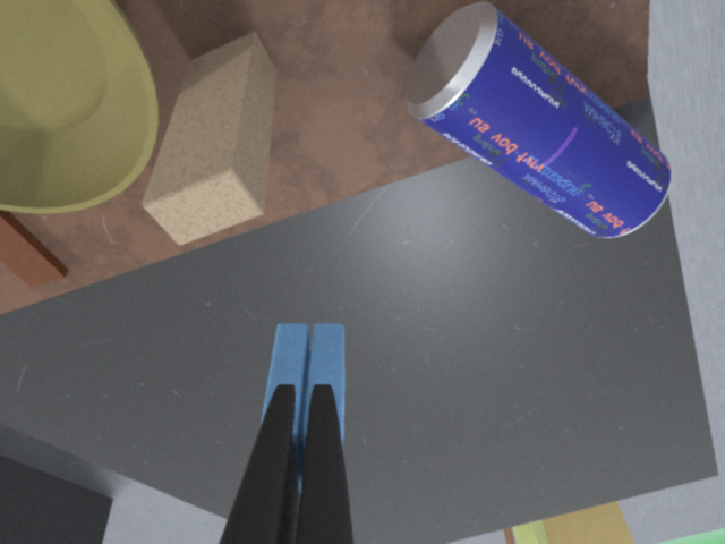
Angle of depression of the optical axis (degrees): 44 deg
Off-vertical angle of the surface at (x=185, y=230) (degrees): 90 deg
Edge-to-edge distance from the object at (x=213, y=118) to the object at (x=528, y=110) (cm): 5.8 centimeters
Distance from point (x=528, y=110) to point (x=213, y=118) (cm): 12.4 centimeters
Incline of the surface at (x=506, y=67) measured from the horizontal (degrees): 38 deg
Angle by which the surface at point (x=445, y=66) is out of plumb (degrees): 0 deg
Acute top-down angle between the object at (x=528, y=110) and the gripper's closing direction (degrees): 36 deg
